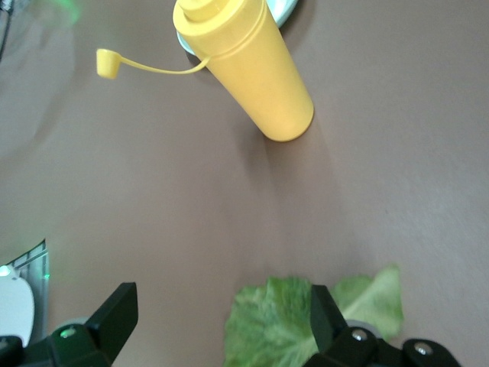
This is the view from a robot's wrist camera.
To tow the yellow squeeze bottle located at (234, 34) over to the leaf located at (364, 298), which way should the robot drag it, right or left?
Right
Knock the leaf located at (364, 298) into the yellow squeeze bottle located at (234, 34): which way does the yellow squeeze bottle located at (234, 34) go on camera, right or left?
Left
